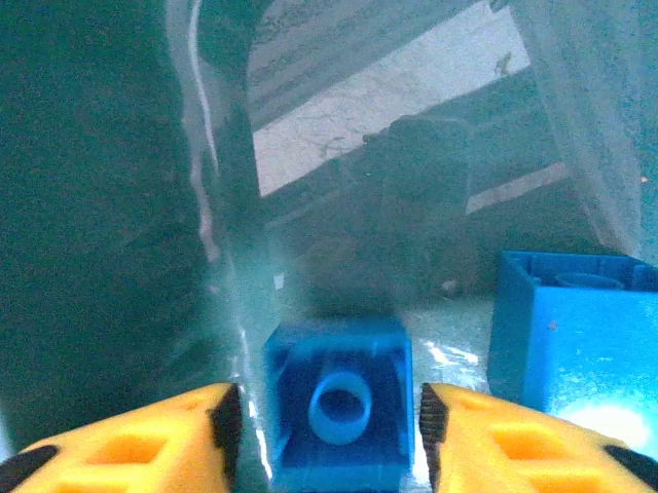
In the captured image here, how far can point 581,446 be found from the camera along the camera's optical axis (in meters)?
0.063

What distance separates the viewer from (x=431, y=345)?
115 mm

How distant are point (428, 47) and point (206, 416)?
0.316 feet

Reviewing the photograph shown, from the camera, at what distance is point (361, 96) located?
10.4cm

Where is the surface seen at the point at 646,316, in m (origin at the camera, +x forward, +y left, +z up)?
(0.073, -0.058, -0.012)

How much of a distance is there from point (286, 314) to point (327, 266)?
20 millimetres

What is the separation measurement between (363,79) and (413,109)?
0.015 m

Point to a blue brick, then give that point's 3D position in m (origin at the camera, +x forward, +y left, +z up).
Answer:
(339, 406), at (0.095, -0.002, -0.037)

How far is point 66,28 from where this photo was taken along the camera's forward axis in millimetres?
84

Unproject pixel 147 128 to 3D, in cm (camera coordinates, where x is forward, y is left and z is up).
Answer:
(10.5, 4.7, 3.2)

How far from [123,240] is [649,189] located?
12.8cm

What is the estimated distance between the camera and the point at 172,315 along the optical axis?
11.1 centimetres

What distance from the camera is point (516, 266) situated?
9.3 cm

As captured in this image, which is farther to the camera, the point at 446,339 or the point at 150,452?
the point at 446,339

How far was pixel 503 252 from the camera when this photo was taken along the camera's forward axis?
0.104 meters

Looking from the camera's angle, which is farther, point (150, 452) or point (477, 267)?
point (477, 267)

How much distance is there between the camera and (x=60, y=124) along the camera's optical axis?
0.083 metres
